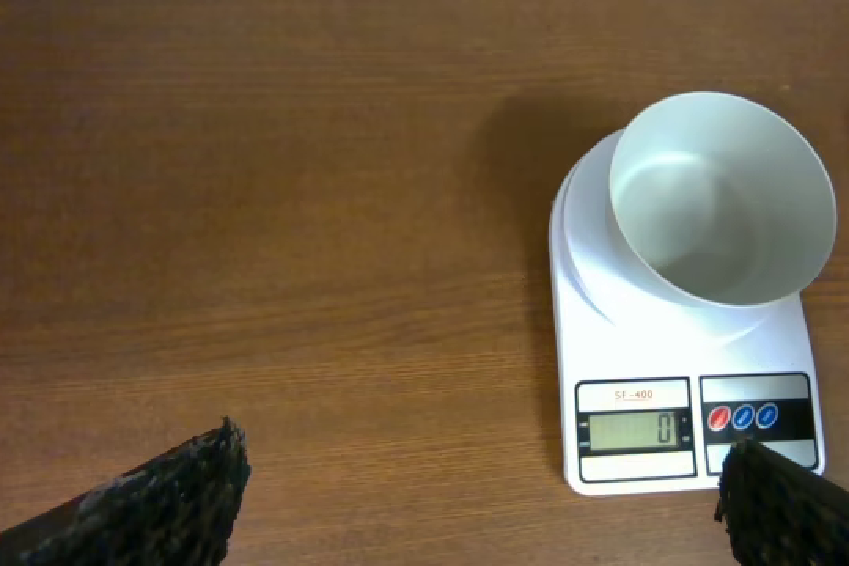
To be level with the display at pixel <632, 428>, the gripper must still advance 0.152m.
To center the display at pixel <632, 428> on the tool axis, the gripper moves 0.080m to the right and 0.128m down.
